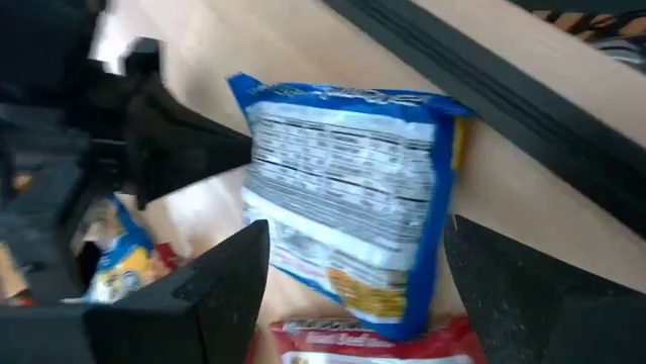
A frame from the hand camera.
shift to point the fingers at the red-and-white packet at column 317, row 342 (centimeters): left 1.3 / down 8.4
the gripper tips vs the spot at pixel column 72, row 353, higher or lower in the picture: higher
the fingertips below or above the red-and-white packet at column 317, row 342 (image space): above
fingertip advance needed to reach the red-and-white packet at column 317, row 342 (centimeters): 3.6
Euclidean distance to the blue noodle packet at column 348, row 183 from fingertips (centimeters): 4.2
